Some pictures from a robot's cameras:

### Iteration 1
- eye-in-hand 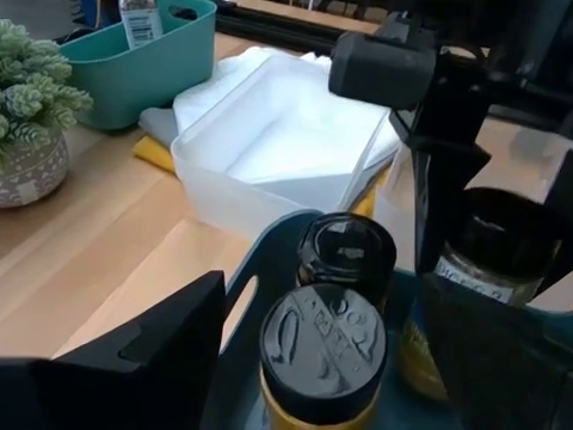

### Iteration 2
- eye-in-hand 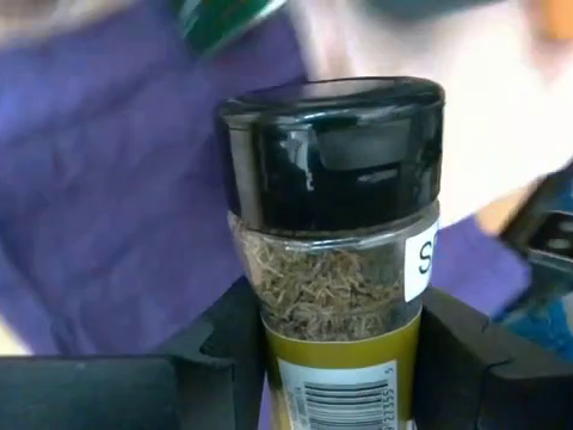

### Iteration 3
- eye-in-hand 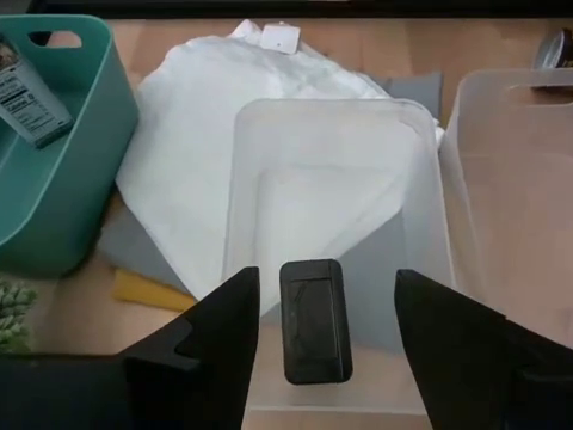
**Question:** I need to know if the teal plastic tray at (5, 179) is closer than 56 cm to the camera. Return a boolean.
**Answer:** True

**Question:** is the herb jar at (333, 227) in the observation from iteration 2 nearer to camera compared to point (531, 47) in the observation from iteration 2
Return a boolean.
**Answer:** True

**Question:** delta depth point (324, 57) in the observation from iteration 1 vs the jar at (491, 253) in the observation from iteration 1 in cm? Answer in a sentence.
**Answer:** From the viewpoint, point (324, 57) in the observation from iteration 1 is farther than the jar at (491, 253) in the observation from iteration 1 by approximately 37.2 cm.

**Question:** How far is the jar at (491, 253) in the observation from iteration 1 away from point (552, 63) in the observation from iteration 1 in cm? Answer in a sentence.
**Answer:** Measured point to point, the jar at (491, 253) in the observation from iteration 1 and point (552, 63) in the observation from iteration 1 are 7.4 cm apart.

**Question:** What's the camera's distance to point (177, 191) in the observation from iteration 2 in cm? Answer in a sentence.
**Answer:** Looking through the camera, point (177, 191) in the observation from iteration 2 is about 14.8 cm away.

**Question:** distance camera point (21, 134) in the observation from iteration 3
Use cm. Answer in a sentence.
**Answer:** The camera depth at point (21, 134) in the observation from iteration 3 is 32.5 cm.

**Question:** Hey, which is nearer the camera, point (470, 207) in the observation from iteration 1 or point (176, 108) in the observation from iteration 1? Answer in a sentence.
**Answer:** Of point (470, 207) in the observation from iteration 1 and point (176, 108) in the observation from iteration 1, the lower depth value goes to point (470, 207) in the observation from iteration 1.

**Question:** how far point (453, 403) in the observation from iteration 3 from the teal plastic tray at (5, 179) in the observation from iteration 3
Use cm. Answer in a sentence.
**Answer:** The direct distance between point (453, 403) in the observation from iteration 3 and the teal plastic tray at (5, 179) in the observation from iteration 3 works out to 38.3 cm.

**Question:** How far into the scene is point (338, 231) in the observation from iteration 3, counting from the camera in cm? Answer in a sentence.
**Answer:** The camera sees point (338, 231) in the observation from iteration 3 at a depth of 29.0 cm.

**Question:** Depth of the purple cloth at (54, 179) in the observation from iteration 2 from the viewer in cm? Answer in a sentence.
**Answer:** The camera depth at the purple cloth at (54, 179) in the observation from iteration 2 is 12.1 cm.

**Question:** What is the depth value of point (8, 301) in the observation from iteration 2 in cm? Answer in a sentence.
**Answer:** The z-distance from the camera to point (8, 301) in the observation from iteration 2 is 12.3 cm.

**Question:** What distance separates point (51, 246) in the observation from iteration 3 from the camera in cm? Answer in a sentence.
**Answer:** Point (51, 246) in the observation from iteration 3 is at a depth of 24.8 cm.

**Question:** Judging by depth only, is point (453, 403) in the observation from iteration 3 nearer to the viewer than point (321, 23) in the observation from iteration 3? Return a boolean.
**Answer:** True

